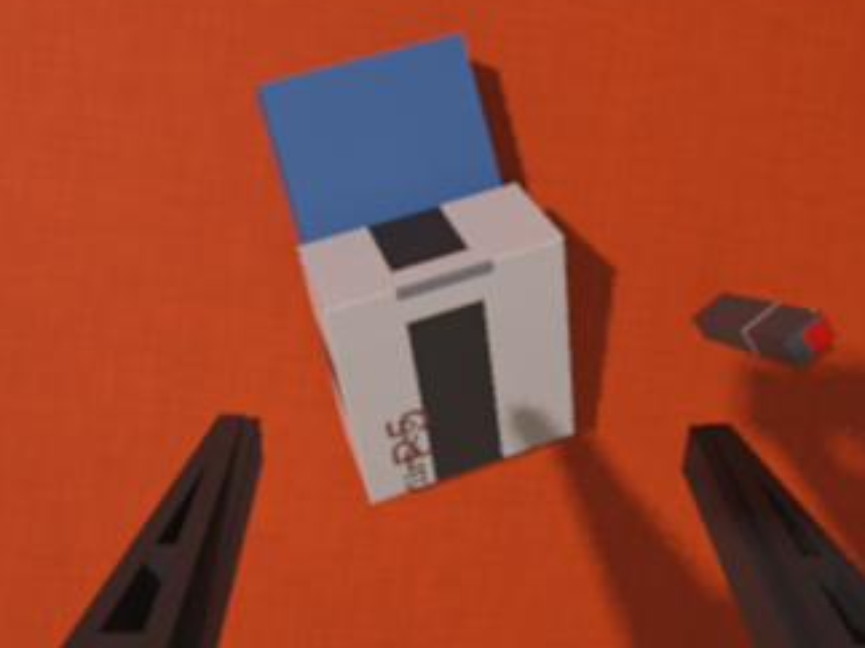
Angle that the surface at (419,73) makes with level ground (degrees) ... 0
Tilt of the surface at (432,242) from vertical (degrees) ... 28
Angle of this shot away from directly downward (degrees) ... 15
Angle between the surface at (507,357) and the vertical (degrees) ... 62
